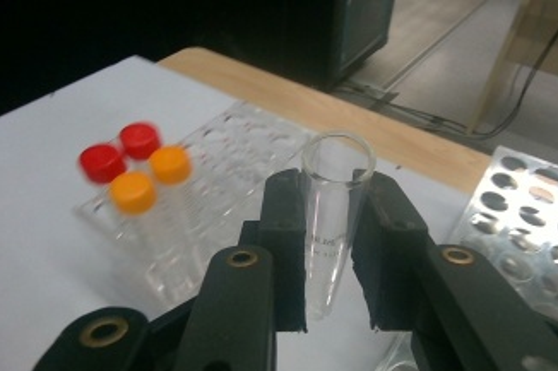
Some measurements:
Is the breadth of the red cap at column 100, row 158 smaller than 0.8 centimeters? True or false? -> False.
